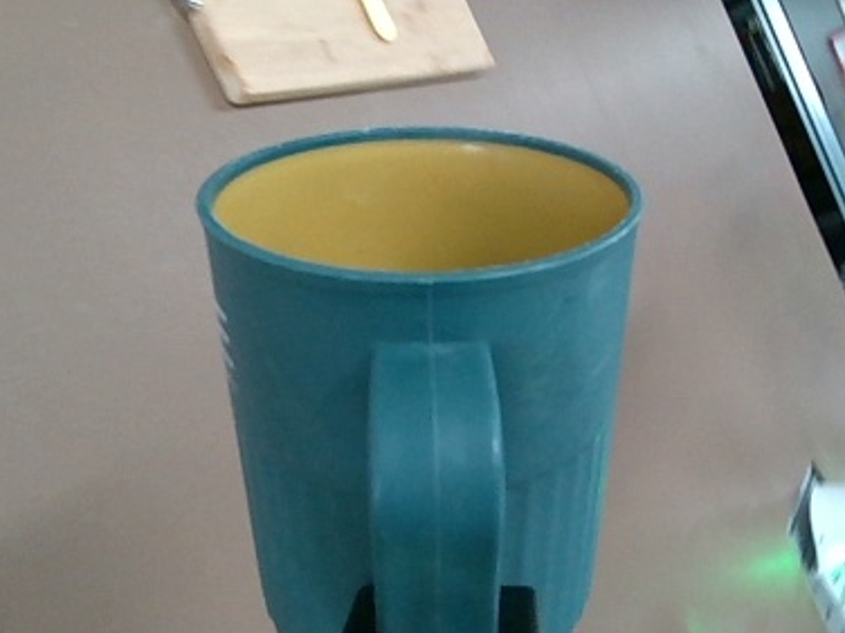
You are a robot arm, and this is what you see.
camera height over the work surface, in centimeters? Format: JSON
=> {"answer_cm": 39.5}
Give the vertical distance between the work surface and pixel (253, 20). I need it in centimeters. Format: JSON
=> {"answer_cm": 1.6}
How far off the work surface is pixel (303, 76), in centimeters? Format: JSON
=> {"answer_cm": 1.5}
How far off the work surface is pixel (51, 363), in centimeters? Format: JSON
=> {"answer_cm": 0.0}
